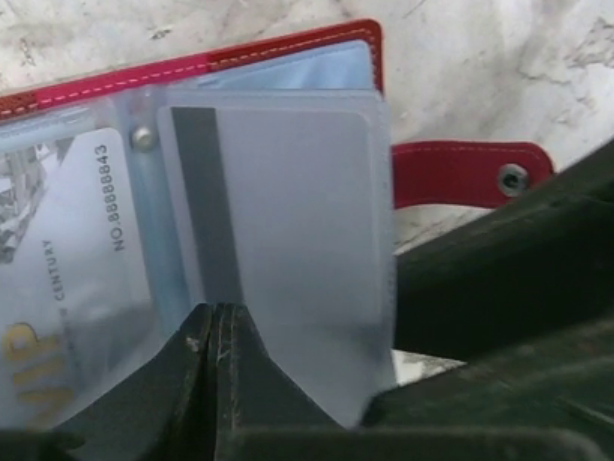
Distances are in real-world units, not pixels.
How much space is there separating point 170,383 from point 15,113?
0.243 feet

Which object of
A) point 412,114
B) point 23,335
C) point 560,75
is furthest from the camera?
point 560,75

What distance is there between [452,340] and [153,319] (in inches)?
2.79

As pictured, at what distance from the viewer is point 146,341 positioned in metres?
0.155

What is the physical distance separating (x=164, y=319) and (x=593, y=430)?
0.095 metres

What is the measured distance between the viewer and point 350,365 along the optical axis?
150 millimetres

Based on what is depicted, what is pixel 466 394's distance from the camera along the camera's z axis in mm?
112

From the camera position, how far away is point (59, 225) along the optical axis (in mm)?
135

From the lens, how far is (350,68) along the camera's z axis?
179 millimetres

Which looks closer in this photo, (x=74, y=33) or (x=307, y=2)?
(x=74, y=33)

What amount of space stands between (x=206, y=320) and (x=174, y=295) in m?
0.033

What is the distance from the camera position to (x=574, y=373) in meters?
0.109

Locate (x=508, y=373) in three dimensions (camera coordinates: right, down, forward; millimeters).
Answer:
(33, 24, 112)

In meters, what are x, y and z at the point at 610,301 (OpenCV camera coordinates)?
(0.069, 0.016, 0.154)

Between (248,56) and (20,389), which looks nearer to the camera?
(20,389)

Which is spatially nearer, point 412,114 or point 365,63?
point 365,63

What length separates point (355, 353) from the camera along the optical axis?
0.149 meters

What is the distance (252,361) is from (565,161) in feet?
0.727

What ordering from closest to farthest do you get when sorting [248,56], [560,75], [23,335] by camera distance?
[23,335] < [248,56] < [560,75]

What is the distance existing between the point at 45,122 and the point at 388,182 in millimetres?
73

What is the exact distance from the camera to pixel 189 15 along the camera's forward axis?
15.6 centimetres

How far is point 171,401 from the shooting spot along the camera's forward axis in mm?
86

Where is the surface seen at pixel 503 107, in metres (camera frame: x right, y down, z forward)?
(0.072, -0.045, 0.247)
